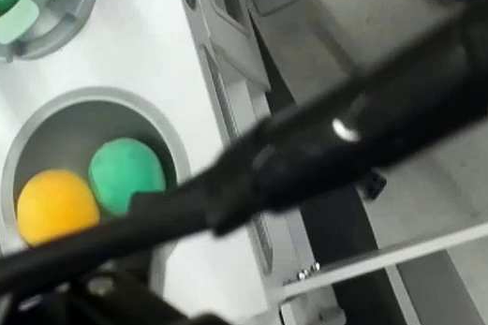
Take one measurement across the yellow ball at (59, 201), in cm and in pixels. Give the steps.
Actual span ≈ 6.1 cm
Edges: (16, 216), (90, 191)
Span in the image = √((90 − 16)² + (216 − 191)²) = 78 px
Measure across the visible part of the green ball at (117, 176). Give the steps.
Actual span ≈ 5.7 cm
Edges: (93, 192), (155, 153)
Span in the image = √((155 − 93)² + (192 − 153)²) = 73 px
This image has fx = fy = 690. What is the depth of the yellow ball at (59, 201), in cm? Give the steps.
Depth = focal length × actual span ÷ span in the image = 690 × 6.1 ÷ 78 = 54.0 cm
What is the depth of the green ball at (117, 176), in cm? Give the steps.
Depth = focal length × actual span ÷ span in the image = 690 × 5.7 ÷ 73 = 53.9 cm
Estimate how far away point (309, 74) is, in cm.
144.7
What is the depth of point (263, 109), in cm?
89.6
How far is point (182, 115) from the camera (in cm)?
53.6
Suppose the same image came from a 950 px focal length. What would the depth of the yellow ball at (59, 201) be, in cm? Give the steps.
Depth = focal length × actual span ÷ span in the image = 950 × 6.1 ÷ 78 = 74.3 cm
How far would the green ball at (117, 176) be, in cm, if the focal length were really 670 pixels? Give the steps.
Depth = focal length × actual span ÷ span in the image = 670 × 5.7 ÷ 73 = 52.3 cm
